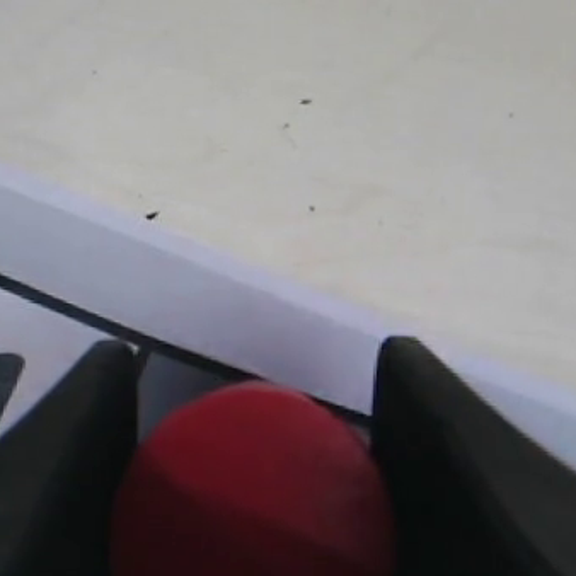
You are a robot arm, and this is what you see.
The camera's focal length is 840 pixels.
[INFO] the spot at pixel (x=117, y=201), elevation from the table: 0 cm.
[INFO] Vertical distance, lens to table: 16 cm.
